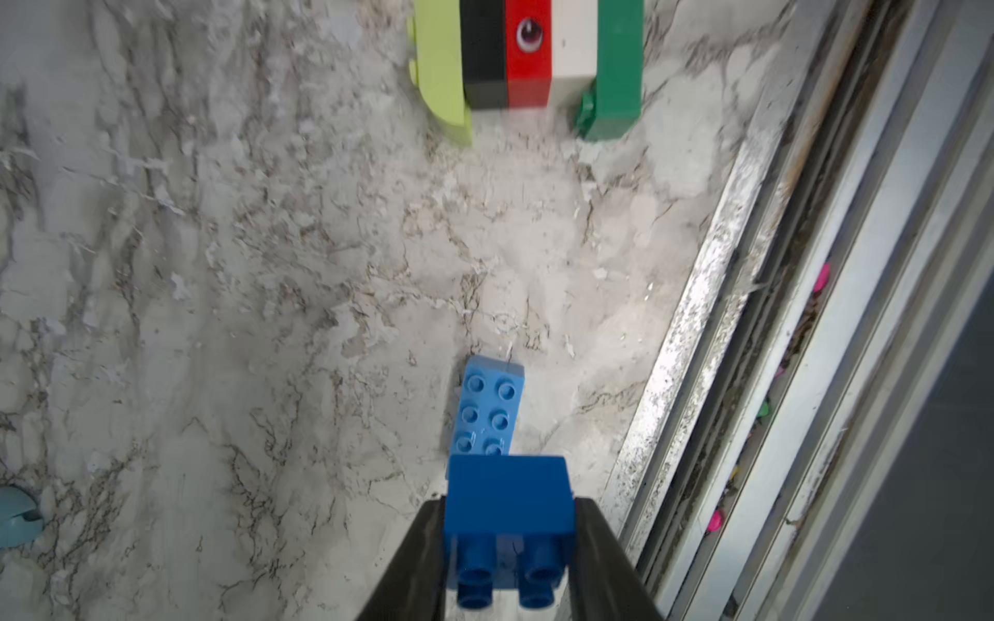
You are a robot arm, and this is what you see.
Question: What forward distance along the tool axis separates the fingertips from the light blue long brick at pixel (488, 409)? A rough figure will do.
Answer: Around 8 cm.

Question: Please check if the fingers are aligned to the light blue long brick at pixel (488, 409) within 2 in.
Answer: Yes.

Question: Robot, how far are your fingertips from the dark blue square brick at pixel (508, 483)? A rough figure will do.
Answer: Around 2 cm.

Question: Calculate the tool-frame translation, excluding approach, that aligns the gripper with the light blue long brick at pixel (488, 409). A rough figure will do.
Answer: Left: 1 cm / down: 4 cm.

